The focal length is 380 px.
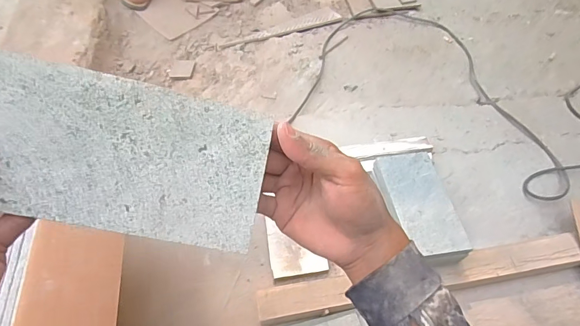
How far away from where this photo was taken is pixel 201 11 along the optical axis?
4.037ft

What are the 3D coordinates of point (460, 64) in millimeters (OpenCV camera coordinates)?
(467, -269, 1047)

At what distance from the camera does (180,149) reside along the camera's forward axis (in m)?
0.26

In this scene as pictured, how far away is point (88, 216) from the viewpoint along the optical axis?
23.9 cm

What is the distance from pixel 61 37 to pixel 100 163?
3.351ft

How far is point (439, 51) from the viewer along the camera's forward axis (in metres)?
1.08

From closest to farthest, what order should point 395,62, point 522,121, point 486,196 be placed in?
point 486,196 → point 522,121 → point 395,62

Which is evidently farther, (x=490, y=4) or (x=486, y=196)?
(x=490, y=4)

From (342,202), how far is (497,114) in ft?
2.52

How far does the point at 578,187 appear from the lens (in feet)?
2.55

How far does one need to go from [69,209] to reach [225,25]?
42.76 inches

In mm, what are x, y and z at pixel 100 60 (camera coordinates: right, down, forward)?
(-518, -280, 1049)

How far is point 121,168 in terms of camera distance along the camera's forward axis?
24.6 cm

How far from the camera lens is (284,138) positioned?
0.857 ft

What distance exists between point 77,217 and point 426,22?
1194 millimetres

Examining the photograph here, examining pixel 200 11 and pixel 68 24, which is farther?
pixel 200 11

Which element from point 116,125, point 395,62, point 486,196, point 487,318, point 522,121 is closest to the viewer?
point 116,125

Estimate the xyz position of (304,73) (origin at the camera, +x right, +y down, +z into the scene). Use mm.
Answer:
(40, -247, 1056)

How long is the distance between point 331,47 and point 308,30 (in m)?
0.13

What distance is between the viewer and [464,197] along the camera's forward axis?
0.77 metres

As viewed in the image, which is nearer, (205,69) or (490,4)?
(205,69)

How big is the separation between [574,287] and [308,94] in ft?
2.25

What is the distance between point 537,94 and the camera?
0.96m
